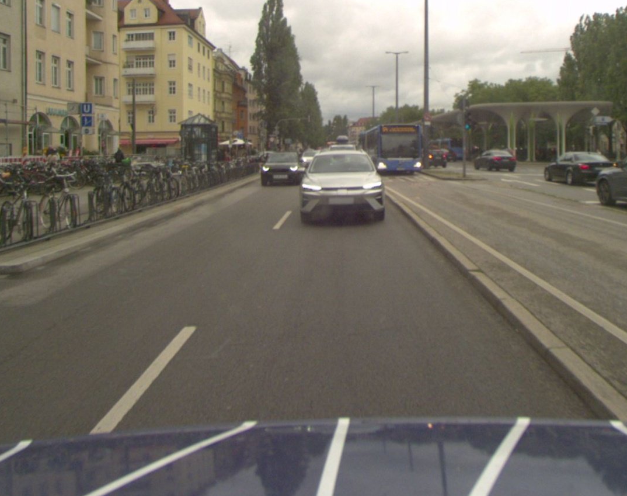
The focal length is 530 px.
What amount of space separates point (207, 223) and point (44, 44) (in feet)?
100

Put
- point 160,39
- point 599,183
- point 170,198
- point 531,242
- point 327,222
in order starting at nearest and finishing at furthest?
point 531,242 < point 327,222 < point 170,198 < point 599,183 < point 160,39

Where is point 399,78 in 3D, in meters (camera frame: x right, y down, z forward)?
(11.76, -22.83, 68.26)

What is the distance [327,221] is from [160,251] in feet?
13.7

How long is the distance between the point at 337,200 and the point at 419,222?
70.5 inches

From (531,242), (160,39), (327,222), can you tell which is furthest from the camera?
(160,39)

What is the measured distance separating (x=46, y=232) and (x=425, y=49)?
30.9 m

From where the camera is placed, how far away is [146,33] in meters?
69.3

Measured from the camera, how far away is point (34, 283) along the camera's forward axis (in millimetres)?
7518

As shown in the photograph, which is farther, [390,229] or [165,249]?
[390,229]

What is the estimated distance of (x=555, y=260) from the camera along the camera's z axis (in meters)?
7.28

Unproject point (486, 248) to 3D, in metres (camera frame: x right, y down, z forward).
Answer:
(2.73, -0.03, 8.27)

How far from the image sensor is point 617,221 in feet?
36.5

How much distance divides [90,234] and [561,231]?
357 inches

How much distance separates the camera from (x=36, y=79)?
34.9 m

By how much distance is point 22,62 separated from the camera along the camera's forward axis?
33.2 metres

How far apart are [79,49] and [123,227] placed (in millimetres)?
34713

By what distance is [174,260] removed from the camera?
28.4 feet

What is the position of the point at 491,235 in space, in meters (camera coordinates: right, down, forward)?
(3.20, -0.25, 9.38)

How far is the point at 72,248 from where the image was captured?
9342 mm

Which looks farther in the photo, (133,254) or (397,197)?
(397,197)

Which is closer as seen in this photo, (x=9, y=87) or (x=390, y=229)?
(x=390, y=229)

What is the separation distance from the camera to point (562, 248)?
26.9ft
